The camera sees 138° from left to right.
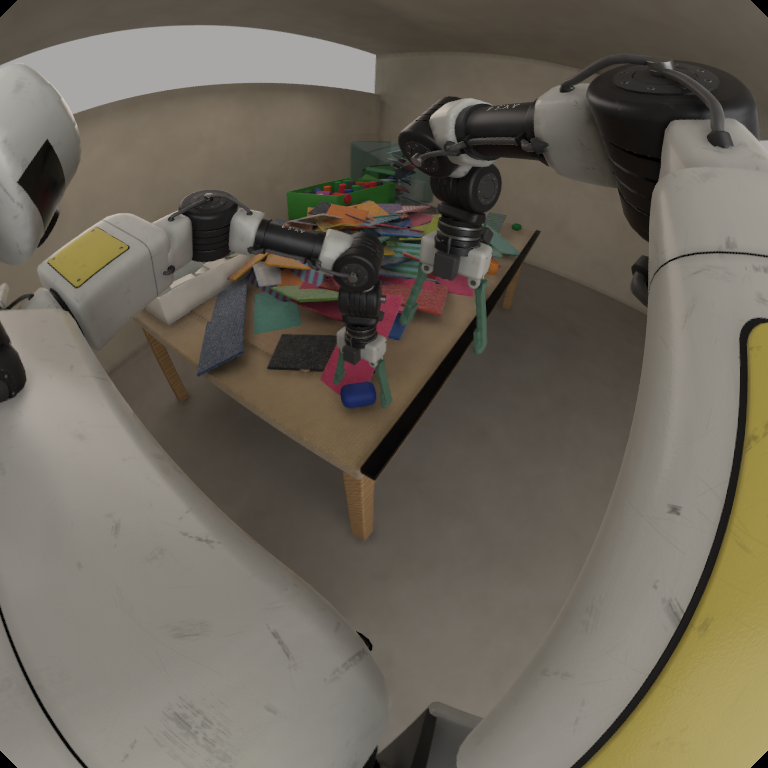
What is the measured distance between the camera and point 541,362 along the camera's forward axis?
2147 millimetres

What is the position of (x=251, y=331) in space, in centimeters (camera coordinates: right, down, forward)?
(-45.2, -17.9, 101.8)

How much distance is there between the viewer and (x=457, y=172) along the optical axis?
31.7cm

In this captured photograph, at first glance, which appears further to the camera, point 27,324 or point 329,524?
point 329,524

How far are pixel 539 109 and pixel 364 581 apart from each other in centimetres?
139.6

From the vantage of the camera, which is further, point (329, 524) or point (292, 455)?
point (292, 455)

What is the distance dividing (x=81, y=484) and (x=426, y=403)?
76.7 centimetres

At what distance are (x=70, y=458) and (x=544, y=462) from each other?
5.942 feet

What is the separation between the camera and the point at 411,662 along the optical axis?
876 millimetres

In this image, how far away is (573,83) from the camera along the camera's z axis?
10.8 centimetres

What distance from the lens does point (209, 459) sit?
1.476 m

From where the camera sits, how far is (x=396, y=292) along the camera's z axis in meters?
1.136

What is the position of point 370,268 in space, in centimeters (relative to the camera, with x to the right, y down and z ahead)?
(-2.1, -18.2, 48.2)

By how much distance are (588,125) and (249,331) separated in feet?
3.513

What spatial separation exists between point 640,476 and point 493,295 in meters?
1.326

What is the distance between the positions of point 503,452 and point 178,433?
1824 millimetres

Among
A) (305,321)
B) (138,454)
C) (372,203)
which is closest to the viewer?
(138,454)

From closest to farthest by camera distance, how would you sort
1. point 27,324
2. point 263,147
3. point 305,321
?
point 27,324, point 305,321, point 263,147

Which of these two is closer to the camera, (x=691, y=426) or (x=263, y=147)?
(x=691, y=426)

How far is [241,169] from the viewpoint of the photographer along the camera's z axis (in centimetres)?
218.4

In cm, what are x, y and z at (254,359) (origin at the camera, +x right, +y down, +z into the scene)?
(-39.8, -7.5, 92.8)

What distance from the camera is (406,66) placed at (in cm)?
257.4

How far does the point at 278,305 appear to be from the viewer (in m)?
1.136
